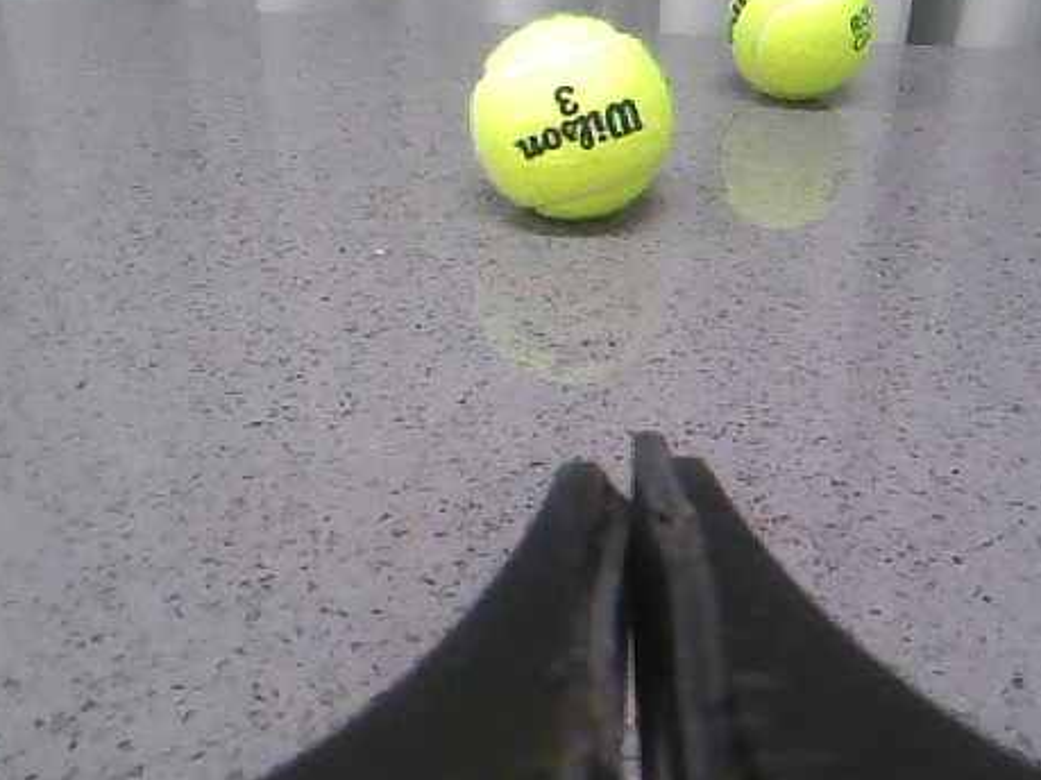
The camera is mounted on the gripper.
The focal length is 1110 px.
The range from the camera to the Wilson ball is 0.365 m.
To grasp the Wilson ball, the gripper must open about 0.068 m.
